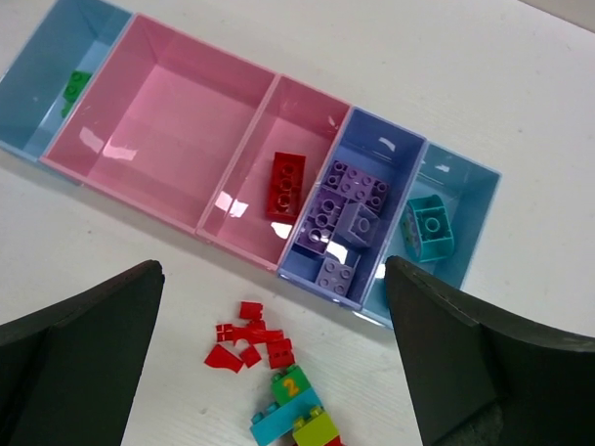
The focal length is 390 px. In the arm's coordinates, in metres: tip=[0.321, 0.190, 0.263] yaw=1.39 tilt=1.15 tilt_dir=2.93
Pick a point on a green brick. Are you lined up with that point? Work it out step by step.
Green brick: pixel (287, 385)
Spot straight below the gripper: (268, 303)
Gap right in the picture: about 0.016 m
Gap up in the picture: about -0.073 m
Picture right, in the arm's axes = (cos(yaw), sin(yaw)) = (cos(1.39), sin(1.39)) = (0.180, 0.984)
Picture up, in the arm's axes = (-sin(yaw), cos(yaw)) = (-0.984, 0.180)
Move = gap right * picture right + gap up * picture up = 0.016 * (0.180, 0.984) + (-0.073) * (-0.984, 0.180) = (0.075, 0.003) m
Target = tip + move = (0.321, 0.190) + (0.075, 0.003) = (0.396, 0.193) m
Length of the move = sqrt(0.075^2 + 0.003^2) = 0.075 m
Lined up (within 0.02 m)? 0.075 >= 0.02, so no
